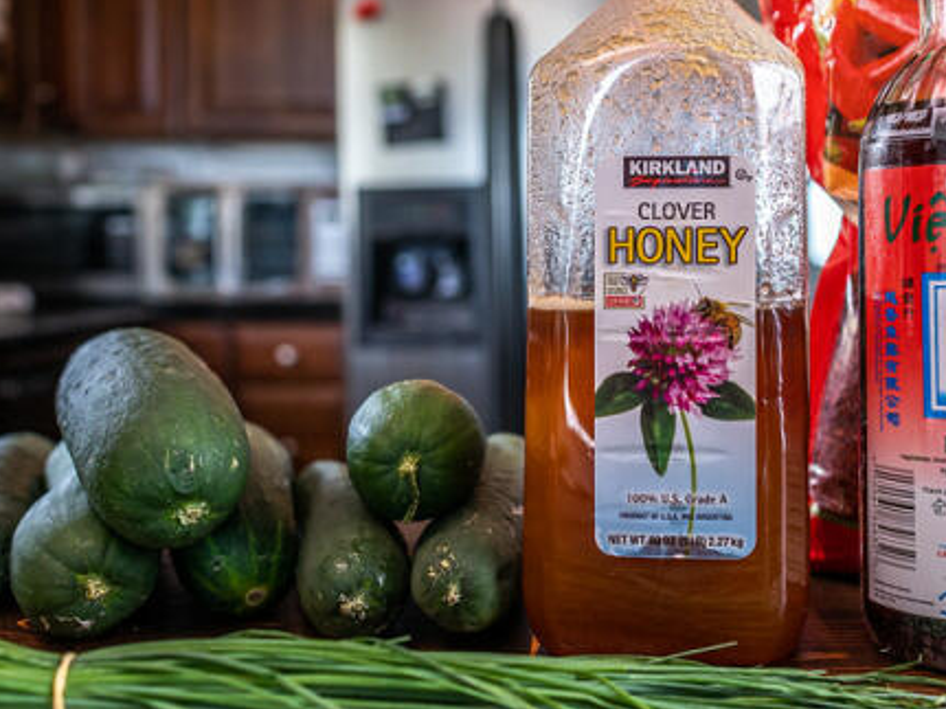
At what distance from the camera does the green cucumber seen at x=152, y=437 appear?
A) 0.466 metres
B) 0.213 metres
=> A) 0.466 metres
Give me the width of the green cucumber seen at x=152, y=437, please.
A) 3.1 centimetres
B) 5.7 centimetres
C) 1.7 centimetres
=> B) 5.7 centimetres
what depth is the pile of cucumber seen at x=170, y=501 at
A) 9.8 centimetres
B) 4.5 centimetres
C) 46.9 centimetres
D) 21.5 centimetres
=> C) 46.9 centimetres
